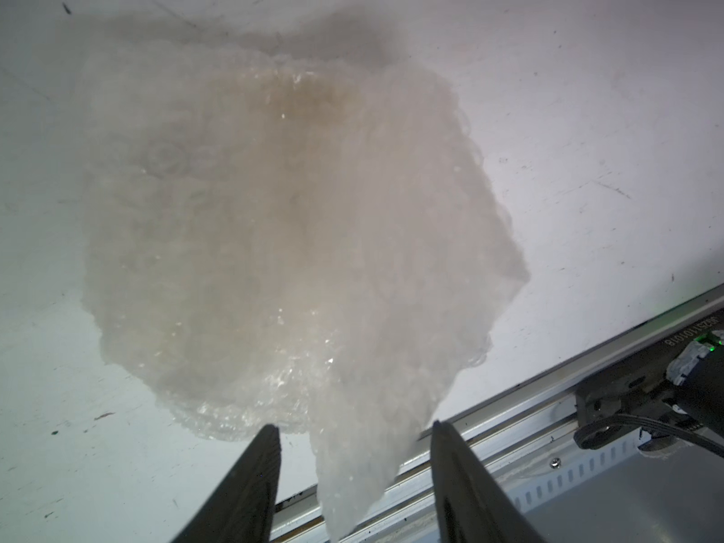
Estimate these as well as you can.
Input: Checking: how far is the spot at pixel (x=130, y=349) from my camera right now? Answer in mm. Leave out the unit.
Output: 148
Input: Which is farther from the spot the photo was taken from, the spot at pixel (x=236, y=45) or the spot at pixel (x=693, y=46)?
Output: spot at pixel (x=693, y=46)
Input: How far is the spot at pixel (x=85, y=308) from me, looking through this camera? Answer in mm. Leave out the unit.
Output: 144
Input: Work out which of the spot at pixel (x=118, y=202) and the spot at pixel (x=583, y=103) is closer to the camera.
Output: spot at pixel (x=118, y=202)
Input: What's the z-distance of the spot at pixel (x=34, y=368) from the camera? Answer in mm. Leave out the unit.
Output: 149
Input: Find the real distance, not the image one, between the spot at pixel (x=693, y=46) and the spot at pixel (x=118, y=202). Answer in mm. Leave out the unit.
Output: 294
Input: Between the spot at pixel (x=130, y=349) and the spot at pixel (x=34, y=368), how far is it? Answer in mm. Leave out the unit.
Output: 50
